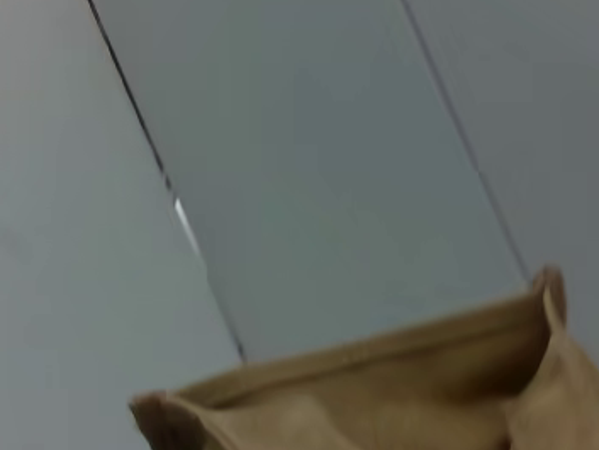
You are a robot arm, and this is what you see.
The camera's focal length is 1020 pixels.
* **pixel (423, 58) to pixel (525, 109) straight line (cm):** 8.1
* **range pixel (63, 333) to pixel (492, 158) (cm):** 41.4
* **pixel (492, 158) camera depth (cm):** 63.5
